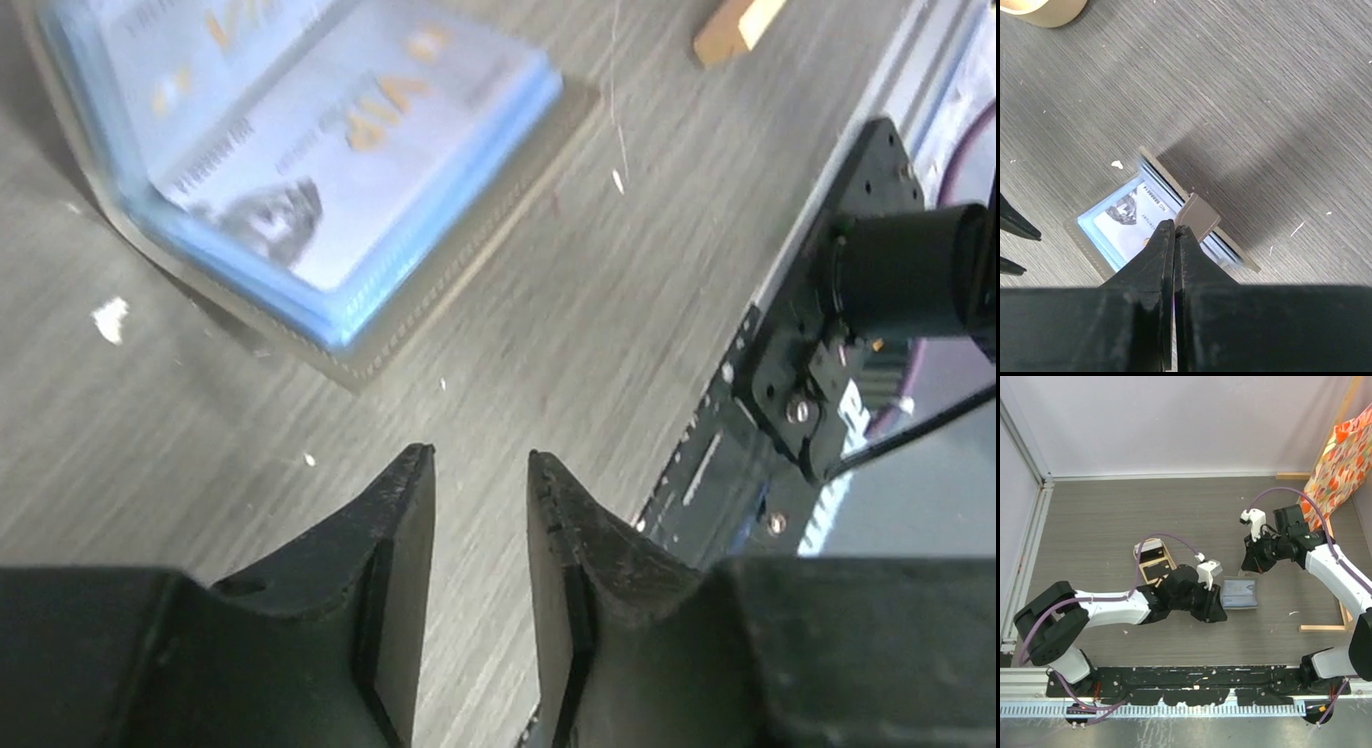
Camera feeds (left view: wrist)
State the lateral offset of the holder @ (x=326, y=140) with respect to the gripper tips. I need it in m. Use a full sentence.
The lateral shift required before the jaws line up with the holder @ (x=326, y=140) is 0.037 m left.
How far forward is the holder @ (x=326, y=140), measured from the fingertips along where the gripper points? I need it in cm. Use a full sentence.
Along the tool axis, the holder @ (x=326, y=140) sits beyond the tool tip by 6.6 cm.
